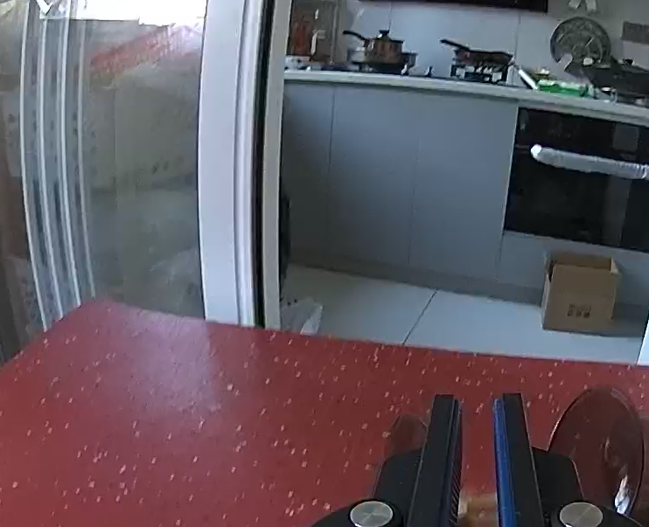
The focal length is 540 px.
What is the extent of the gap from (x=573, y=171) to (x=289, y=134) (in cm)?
107.7

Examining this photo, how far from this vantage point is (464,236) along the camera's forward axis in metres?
1.908

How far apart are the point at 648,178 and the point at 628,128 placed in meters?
0.187

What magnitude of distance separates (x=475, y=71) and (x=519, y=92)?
1.129 feet

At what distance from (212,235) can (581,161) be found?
57.17 inches

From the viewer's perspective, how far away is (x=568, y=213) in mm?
1724

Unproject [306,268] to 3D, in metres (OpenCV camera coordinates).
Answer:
(-0.073, 0.021, 2.184)

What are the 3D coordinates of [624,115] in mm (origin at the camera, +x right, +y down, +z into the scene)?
(966, -504, 1532)

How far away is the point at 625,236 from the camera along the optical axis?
166.2 cm

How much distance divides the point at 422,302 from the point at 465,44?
1.142 metres

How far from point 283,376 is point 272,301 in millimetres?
168

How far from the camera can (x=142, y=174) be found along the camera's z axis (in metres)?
0.649

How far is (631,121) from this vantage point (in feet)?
5.041

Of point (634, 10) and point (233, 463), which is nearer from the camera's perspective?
point (233, 463)

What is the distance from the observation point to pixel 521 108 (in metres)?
1.682

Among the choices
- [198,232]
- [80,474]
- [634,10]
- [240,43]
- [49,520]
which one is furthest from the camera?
[634,10]

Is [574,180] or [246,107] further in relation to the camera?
[574,180]

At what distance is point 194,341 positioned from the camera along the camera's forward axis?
1.695ft

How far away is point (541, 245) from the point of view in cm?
179.6

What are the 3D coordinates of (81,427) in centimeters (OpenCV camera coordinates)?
(-19.9, 12.3, 38.3)

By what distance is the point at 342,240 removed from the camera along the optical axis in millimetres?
2116

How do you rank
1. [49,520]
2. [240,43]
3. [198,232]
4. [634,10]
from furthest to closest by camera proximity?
[634,10] > [198,232] > [240,43] > [49,520]

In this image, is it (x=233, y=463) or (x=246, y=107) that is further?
(x=246, y=107)
